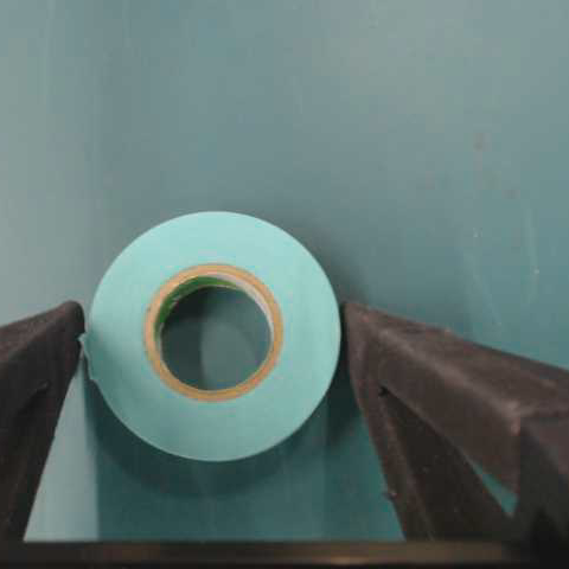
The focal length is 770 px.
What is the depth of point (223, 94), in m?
0.19
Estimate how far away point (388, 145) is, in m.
0.18
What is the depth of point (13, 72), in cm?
19.5
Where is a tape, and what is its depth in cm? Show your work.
Pixel: (189, 254)
Opposite edges: (125, 424), (303, 246)
Size in pixels = √((303 - 125)² + (424 - 246)²) = 252 px
Physical size ≈ 5.4 cm
Depth = focal length · physical size / size in pixels = 770 · 5.4 / 252 = 16.5 cm
